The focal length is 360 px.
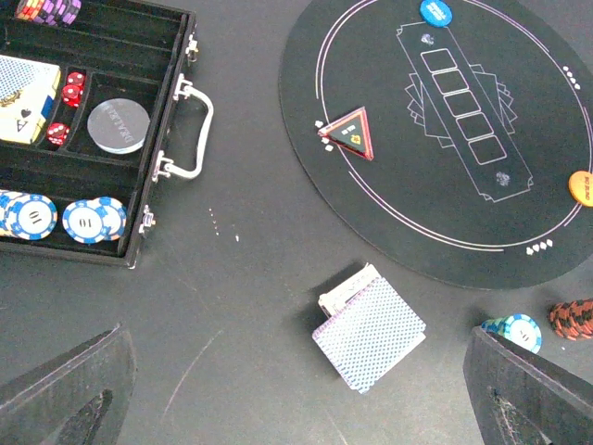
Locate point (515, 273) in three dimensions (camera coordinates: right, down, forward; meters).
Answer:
(0.250, 0.056, 0.415)

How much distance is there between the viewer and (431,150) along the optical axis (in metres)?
0.447

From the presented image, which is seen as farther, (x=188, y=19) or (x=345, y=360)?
(x=188, y=19)

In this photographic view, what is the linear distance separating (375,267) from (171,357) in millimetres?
220

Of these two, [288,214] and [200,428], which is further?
[288,214]

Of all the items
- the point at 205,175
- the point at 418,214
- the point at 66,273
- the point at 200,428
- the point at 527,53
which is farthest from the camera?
the point at 527,53

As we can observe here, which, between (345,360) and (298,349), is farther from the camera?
(298,349)

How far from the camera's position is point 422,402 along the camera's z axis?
1.164ft

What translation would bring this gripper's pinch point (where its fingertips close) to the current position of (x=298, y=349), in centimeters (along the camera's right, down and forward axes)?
(0.0, 8.6, 25.5)

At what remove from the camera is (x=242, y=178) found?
1.298 ft

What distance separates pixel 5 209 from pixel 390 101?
42.0 centimetres

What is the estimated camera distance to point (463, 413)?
35.8 cm

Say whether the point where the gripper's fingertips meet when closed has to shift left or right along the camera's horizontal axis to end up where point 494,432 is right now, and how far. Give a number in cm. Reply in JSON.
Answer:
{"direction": "right", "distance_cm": 4.5}

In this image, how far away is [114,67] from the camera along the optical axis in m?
0.400

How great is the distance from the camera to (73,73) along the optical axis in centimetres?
37.3

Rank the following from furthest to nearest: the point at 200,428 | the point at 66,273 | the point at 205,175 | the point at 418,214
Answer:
1. the point at 418,214
2. the point at 205,175
3. the point at 66,273
4. the point at 200,428

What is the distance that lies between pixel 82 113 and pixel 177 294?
0.208 metres

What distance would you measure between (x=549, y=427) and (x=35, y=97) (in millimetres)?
448

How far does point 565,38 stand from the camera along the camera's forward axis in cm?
56.0

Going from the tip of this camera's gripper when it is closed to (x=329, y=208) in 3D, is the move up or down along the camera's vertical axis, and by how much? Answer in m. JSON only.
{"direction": "up", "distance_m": 0.052}

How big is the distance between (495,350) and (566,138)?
1.782 feet

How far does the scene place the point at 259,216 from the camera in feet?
1.264

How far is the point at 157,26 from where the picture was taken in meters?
0.410

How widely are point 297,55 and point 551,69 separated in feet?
1.249

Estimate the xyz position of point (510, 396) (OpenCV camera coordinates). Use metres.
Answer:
(0.045, 0.036, 0.076)

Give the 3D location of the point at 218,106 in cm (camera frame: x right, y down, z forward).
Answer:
(-9.2, -13.6, 41.8)

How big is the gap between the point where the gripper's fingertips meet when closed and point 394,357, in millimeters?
261
